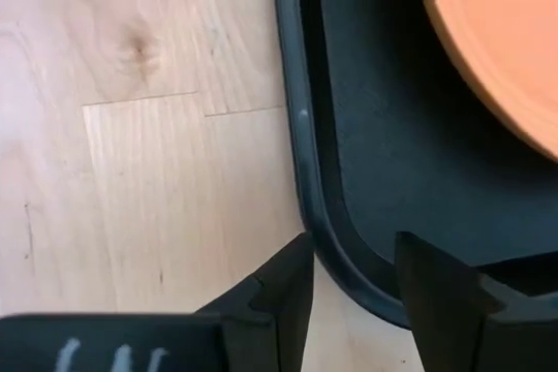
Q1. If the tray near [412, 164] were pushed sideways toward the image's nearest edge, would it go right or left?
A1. Right

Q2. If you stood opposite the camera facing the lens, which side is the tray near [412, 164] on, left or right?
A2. Left

